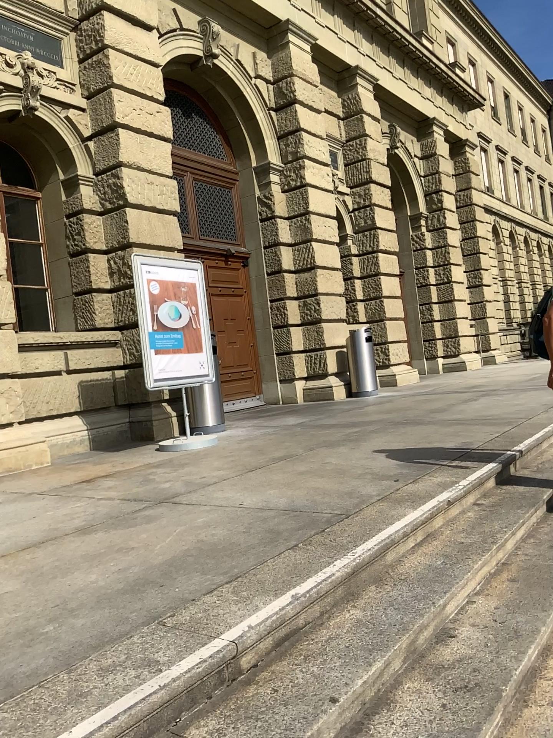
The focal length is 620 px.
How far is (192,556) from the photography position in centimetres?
269

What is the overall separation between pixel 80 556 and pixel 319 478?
1.59 meters

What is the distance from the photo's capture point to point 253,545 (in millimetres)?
2768

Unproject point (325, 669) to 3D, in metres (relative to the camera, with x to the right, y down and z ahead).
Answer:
(0.16, 0.95, 1.90)

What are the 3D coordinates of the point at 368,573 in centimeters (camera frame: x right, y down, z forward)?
(40, 92, 266)

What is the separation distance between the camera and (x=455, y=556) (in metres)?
2.79

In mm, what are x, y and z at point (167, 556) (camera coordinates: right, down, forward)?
(-479, 865, 2727)

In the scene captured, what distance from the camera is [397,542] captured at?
9.69ft

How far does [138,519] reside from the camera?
3451mm

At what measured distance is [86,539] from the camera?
3.20 m

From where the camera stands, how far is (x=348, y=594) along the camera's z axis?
247 centimetres

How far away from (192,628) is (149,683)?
350 millimetres

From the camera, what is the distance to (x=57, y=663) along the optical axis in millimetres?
1810

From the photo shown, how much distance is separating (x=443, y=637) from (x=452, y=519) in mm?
1076

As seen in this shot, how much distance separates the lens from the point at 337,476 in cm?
399
